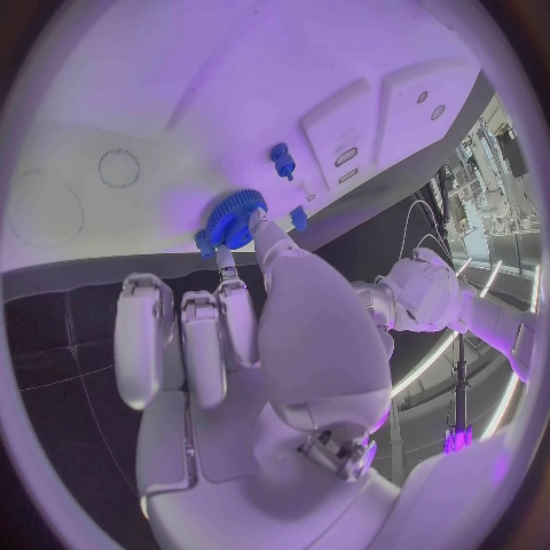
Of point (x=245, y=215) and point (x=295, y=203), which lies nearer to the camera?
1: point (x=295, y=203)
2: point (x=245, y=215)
2: point (x=245, y=215)
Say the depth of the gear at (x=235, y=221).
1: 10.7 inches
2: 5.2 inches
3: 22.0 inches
2: 5.2 inches
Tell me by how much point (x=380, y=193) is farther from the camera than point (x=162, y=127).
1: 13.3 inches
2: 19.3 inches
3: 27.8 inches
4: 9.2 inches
4: 9.2 inches
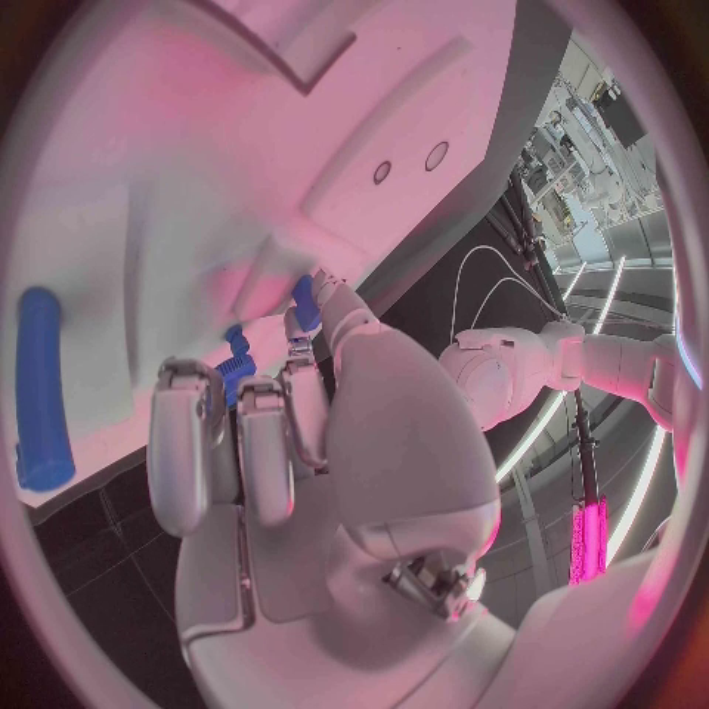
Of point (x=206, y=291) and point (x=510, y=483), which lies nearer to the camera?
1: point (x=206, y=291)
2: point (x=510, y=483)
1: point (x=206, y=291)
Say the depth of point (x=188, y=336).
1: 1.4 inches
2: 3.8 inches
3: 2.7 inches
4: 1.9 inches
2: 3.8 inches
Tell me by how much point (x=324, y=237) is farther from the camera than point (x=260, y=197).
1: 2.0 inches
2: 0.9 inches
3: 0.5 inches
1: 2.0 inches
